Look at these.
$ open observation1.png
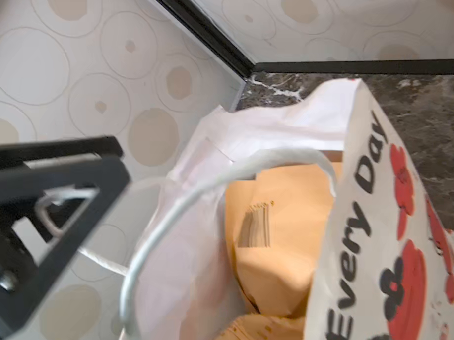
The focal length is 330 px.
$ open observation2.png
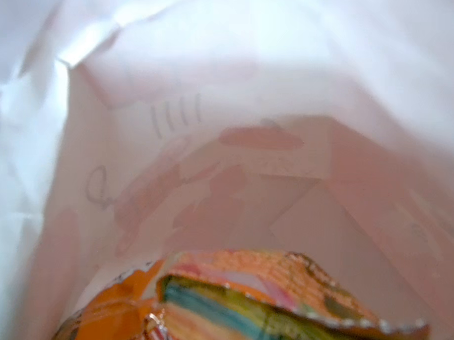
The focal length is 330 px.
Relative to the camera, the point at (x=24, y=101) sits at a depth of 0.06 m.
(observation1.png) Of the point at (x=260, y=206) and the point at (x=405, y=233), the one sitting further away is the point at (x=260, y=206).
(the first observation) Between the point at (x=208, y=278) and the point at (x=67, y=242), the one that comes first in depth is the point at (x=67, y=242).
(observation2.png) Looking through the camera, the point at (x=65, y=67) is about 0.06 m away.
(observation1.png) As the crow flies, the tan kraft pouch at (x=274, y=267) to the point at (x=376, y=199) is 0.11 m.
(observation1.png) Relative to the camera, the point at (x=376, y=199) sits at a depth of 0.17 m.
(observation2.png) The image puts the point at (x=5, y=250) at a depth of 0.07 m.
